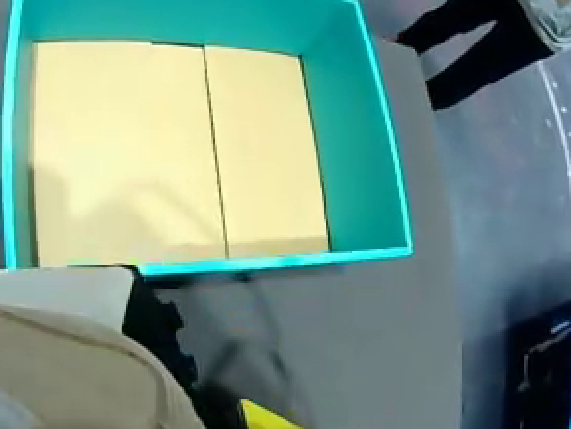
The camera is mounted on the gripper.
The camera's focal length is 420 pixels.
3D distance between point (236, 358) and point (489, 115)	2368 millimetres
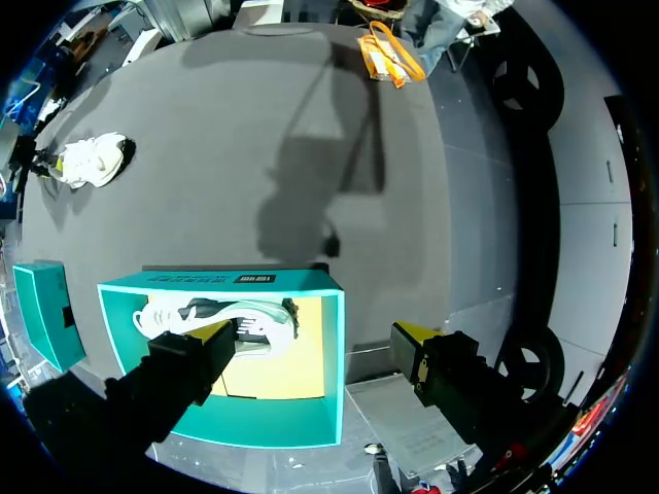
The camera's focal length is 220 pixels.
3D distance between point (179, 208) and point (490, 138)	2142 millimetres
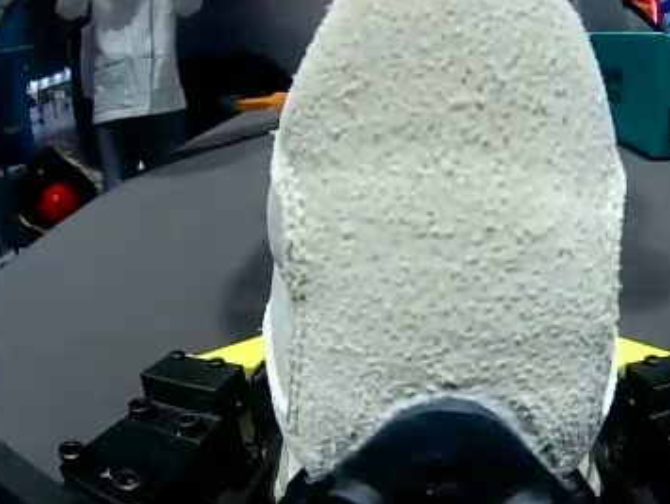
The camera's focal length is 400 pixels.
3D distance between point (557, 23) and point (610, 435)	87 millimetres
